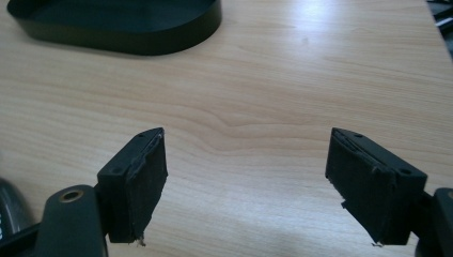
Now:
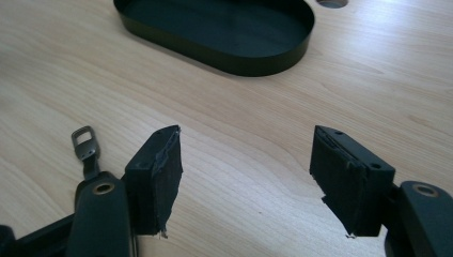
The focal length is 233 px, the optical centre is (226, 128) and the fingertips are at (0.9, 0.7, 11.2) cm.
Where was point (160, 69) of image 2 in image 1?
[69, 65]
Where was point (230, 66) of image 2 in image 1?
[144, 47]
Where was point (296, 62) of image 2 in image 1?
[212, 32]
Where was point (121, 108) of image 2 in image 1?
[22, 112]
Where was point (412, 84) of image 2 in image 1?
[322, 30]
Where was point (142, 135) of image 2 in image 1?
[48, 133]
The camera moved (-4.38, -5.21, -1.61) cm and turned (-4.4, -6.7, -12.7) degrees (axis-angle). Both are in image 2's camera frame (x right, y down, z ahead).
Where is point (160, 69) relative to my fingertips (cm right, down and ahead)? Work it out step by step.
Same point in image 1: (69, 65)
Lens distortion: small
Without the rotation = (69, 65) rotated by (4.4, 6.7, 12.7) degrees = (120, 21)
Shift in y = 21 − 69 = -48 px
Pixels from centre = 21 − 128 = -107 px
Depth = (focal length × move down − pixels from centre × move ahead) ÷ shift = (233 × (-5.21) − (-107) × (-1.61)) ÷ (-48) = (-1213.93 − 172.27) ÷ (-48) = -1386.2 ÷ (-48) = 28.9 cm
Right of the camera = (x − centre x) × depth ÷ focal length = (160 − 226) × 28.9 ÷ 233 = -8.2 cm
Down from the camera = (y − centre y) × depth ÷ focal length = (69 − 128) × 28.9 ÷ 233 = -7.3 cm
Offset = (right, down, depth) − fingertips = (-8.2, -7.3, 28.9) − (0.9, 0.7, 11.2) = (-9.1, -8.0, 17.7) cm
If I closed now, would that point be between the fingertips? no
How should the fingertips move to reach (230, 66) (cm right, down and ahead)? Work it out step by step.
Same point in image 1: (144, 47)
Lens distortion: small
Without the rotation = (144, 47) rotated by (4.4, 6.7, 12.7) degrees = (193, 16)
Shift in y = 16 − 66 = -50 px
Pixels from centre = 16 − 128 = -112 px
Depth = (focal length × move down − pixels from centre × move ahead) ÷ shift = (233 × (-5.21) − (-112) × (-1.61)) ÷ (-50) = (-1213.93 − 180.32) ÷ (-50) = -1394.25 ÷ (-50) = 27.9 cm
Right of the camera = (x − centre x) × depth ÷ focal length = (230 − 226) × 27.9 ÷ 233 = 0.5 cm
Down from the camera = (y − centre y) × depth ÷ focal length = (66 − 128) × 27.9 ÷ 233 = -7.4 cm
Offset = (right, down, depth) − fingertips = (0.5, -7.4, 27.9) − (0.9, 0.7, 11.2) = (-0.4, -8.1, 16.7) cm
If I closed now, would that point be between the fingertips? no
